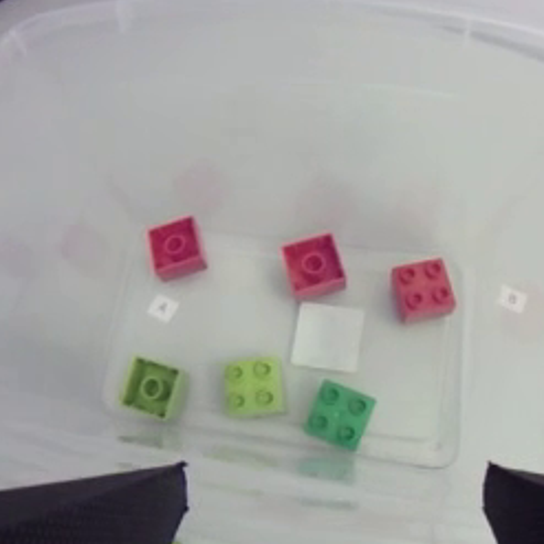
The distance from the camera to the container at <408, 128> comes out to 8.9 in.
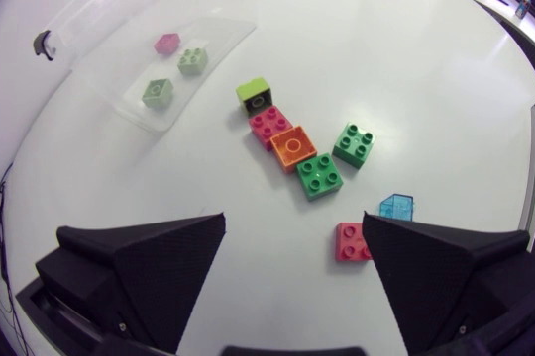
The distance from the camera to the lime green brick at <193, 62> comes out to 9.8 in.
